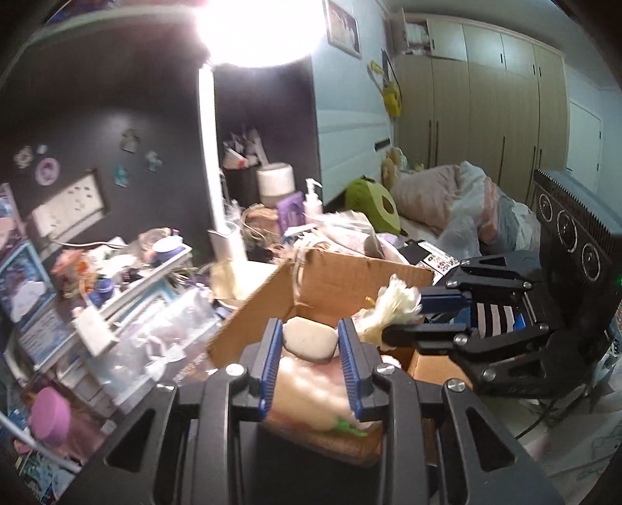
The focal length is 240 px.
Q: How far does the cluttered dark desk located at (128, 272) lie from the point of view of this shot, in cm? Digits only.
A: 28.1
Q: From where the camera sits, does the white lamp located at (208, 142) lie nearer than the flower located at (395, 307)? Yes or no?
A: no
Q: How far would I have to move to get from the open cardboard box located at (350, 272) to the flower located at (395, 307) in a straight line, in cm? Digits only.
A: 11.8
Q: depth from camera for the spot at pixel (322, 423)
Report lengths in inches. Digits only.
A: 7.1
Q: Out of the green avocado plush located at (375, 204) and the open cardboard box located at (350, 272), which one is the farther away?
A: green avocado plush
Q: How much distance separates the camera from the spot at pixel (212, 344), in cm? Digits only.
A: 16.9
